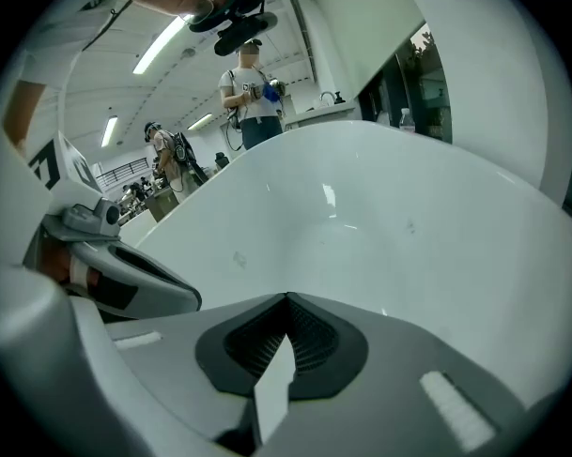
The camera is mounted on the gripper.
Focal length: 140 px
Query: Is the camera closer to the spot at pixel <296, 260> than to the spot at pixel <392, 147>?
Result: No.
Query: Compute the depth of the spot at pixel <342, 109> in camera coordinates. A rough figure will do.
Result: Approx. 754 millimeters.
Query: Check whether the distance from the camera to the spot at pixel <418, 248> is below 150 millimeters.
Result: No.
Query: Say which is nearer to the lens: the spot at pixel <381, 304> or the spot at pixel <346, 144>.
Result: The spot at pixel <381, 304>.
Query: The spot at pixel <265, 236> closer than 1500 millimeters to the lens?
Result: Yes.
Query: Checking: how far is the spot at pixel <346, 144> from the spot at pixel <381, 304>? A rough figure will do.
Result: Approx. 730 millimeters.
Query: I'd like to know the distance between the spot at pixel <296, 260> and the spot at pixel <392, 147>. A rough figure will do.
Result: Approx. 591 millimeters.
